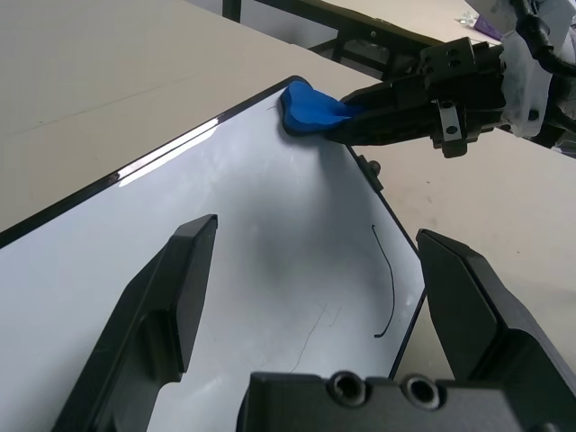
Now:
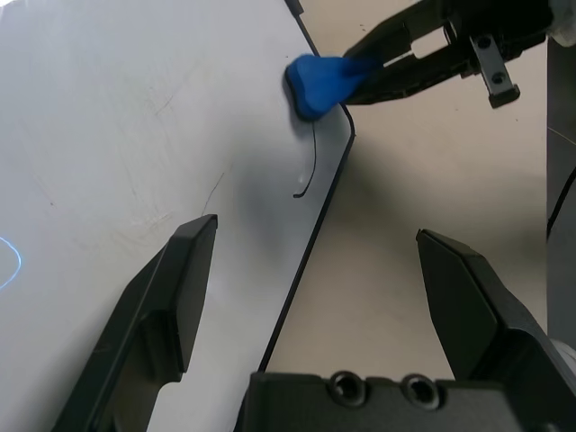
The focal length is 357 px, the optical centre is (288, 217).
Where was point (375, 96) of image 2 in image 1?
moved
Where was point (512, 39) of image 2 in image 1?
moved
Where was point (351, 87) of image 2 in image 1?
moved
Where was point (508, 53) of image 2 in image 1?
moved
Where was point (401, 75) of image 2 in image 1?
moved
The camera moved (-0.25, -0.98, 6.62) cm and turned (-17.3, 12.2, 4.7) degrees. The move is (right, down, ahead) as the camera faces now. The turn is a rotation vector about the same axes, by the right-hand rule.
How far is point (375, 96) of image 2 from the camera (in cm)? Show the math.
Match in image 1: it moved, so can't triangulate
Depth ~ 23.0 cm
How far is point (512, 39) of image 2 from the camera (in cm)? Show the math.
Match in image 1: it moved, so can't triangulate
Depth ~ 18.2 cm
